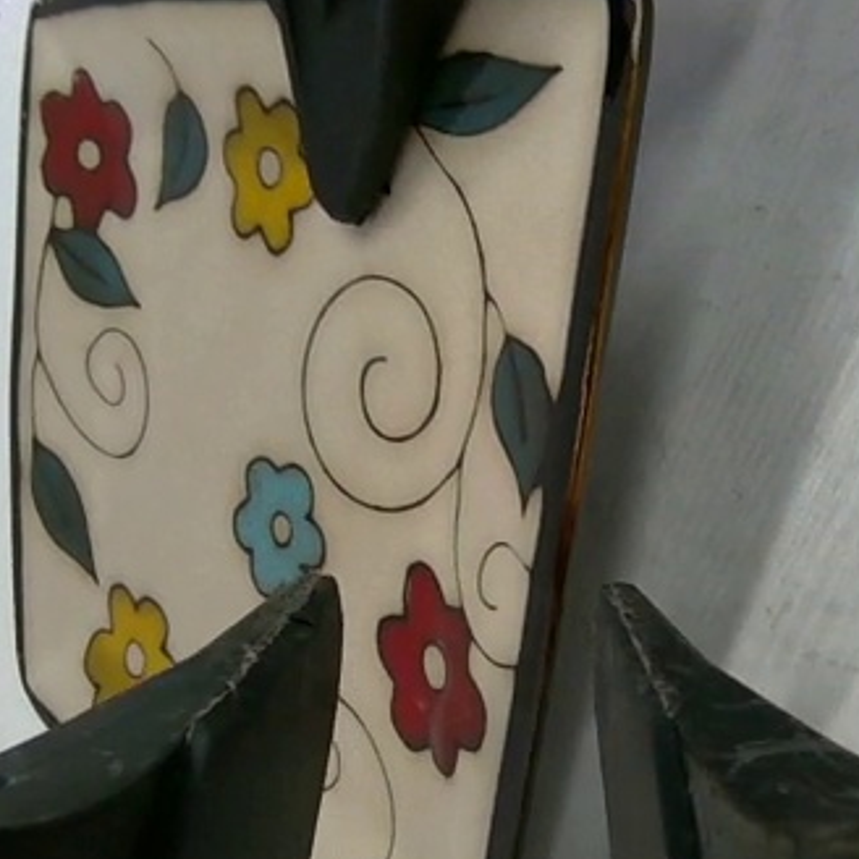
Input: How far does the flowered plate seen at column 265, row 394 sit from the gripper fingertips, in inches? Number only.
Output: 3.7
